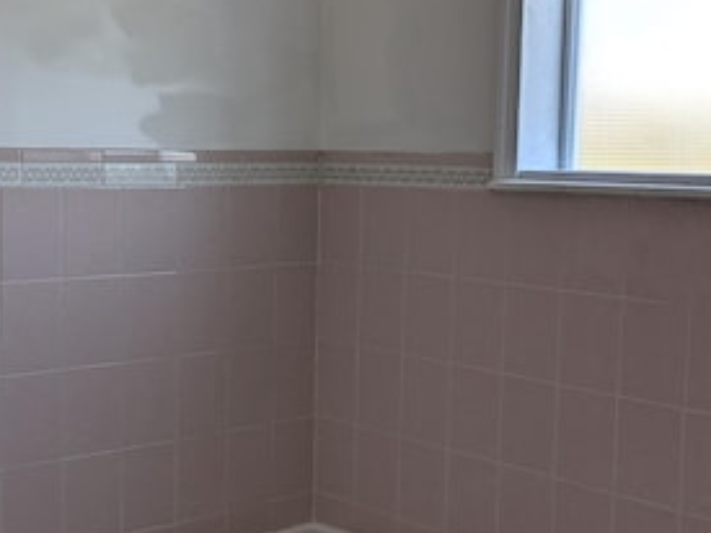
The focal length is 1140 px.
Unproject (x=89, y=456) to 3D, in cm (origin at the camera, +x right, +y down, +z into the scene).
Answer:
(-55, 39, 234)

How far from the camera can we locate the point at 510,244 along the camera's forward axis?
7.63 feet

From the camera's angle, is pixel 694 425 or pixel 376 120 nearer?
pixel 694 425

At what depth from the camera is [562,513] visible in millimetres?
2285

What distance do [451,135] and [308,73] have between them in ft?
1.39

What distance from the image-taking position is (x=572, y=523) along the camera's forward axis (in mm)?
2269

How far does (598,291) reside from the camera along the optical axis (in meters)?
2.19

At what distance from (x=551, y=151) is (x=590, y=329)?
38cm

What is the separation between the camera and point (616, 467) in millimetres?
2195

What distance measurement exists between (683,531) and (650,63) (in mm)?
860

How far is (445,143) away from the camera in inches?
96.1

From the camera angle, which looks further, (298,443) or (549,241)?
(298,443)

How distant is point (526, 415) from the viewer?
2.33 metres

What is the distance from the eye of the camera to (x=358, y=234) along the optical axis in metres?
2.63

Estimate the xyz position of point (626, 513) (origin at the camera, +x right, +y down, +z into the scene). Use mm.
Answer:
(500, 457, 2189)

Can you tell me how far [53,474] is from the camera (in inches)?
90.1

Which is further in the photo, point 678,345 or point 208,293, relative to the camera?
point 208,293

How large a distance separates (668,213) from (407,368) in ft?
2.36

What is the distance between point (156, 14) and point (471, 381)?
1.02 metres

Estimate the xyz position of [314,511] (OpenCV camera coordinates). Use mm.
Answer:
(-103, 589, 2777)

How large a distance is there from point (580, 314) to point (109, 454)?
999 millimetres
